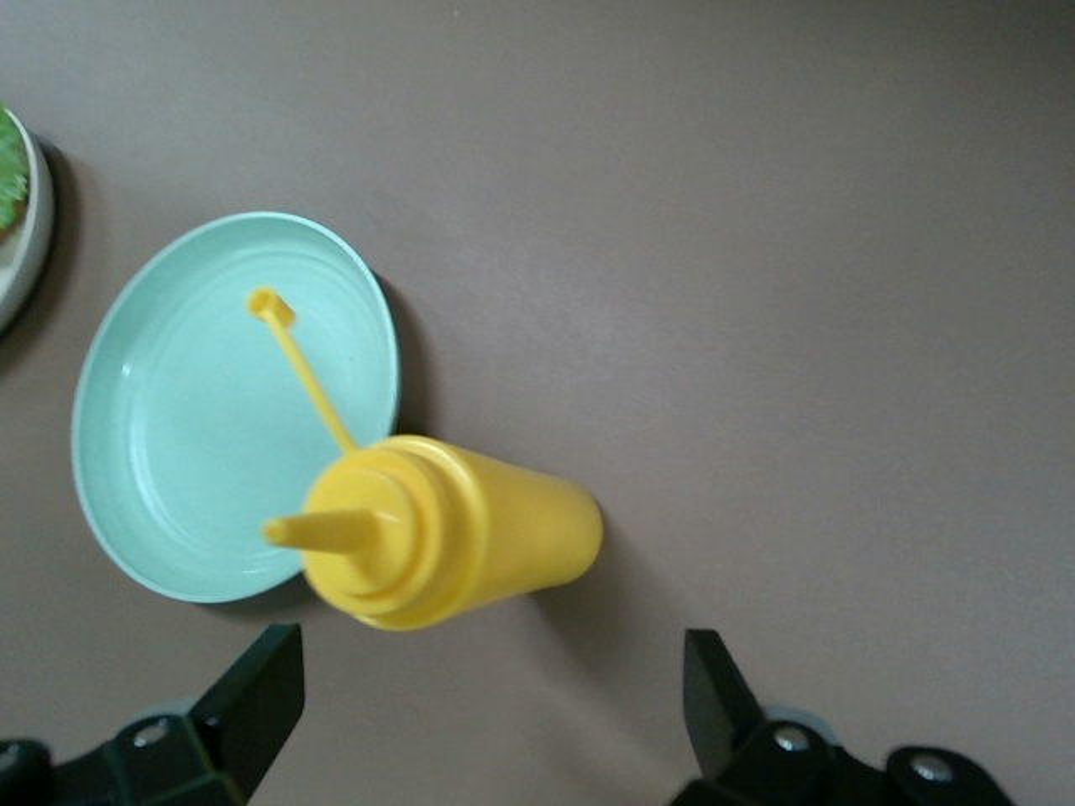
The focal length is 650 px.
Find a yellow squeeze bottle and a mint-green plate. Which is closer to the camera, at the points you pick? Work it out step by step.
Yellow squeeze bottle: pixel (420, 529), depth: about 15.3 cm
Mint-green plate: pixel (199, 440), depth: about 34.5 cm
Depths: 15.3 < 34.5
Answer: yellow squeeze bottle
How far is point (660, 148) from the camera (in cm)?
30.6
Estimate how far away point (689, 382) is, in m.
0.280
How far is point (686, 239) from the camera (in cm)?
29.3
